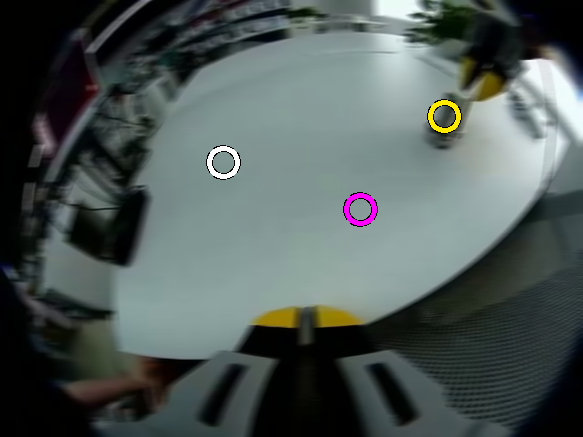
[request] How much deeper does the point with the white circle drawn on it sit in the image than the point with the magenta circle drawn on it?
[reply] Approximately 5.8 centimeters
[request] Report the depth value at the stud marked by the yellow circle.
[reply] Approximately 14.2 centimeters
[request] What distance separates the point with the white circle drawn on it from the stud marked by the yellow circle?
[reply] Approximately 26.4 centimeters
